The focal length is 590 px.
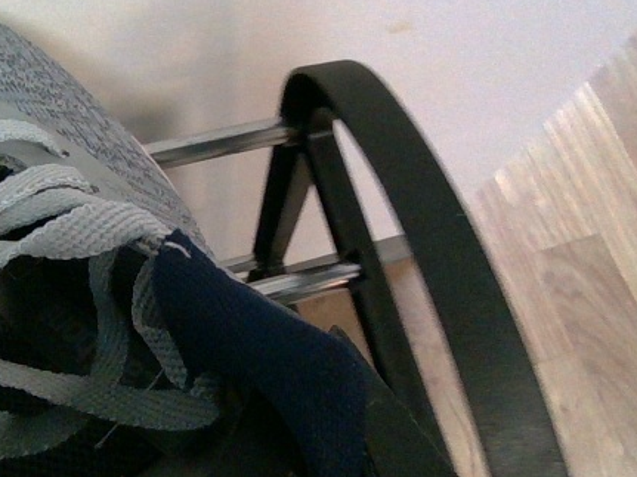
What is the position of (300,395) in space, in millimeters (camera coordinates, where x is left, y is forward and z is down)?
(2, 71, 19)

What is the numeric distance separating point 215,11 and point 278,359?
18.5 cm

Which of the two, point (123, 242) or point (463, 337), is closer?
point (123, 242)

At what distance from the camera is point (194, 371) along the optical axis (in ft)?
0.273

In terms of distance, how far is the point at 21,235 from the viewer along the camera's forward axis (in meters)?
0.091

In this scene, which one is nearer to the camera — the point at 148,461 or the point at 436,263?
the point at 148,461

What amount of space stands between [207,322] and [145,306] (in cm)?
1.7

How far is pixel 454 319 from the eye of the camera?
12.6 centimetres

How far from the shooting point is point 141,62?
0.769ft

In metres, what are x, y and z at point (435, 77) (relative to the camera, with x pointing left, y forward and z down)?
(-0.066, 0.338, -0.092)

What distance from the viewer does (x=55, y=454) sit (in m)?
0.093

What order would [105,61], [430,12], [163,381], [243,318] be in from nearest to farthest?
[243,318] → [163,381] → [105,61] → [430,12]

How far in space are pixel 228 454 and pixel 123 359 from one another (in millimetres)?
41

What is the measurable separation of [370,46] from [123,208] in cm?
22.3

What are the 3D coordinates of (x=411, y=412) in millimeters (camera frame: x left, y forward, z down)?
(-27, 179, 51)

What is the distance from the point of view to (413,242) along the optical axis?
0.135 m

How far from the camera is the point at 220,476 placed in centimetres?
6.4

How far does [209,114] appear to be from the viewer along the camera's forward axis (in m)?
0.284

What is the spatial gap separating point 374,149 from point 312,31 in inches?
5.03

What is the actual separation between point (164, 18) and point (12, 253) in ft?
0.528

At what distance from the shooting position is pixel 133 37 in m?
0.220

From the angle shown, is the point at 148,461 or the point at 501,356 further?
the point at 501,356

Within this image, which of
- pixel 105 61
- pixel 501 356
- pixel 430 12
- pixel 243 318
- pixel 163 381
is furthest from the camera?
pixel 430 12
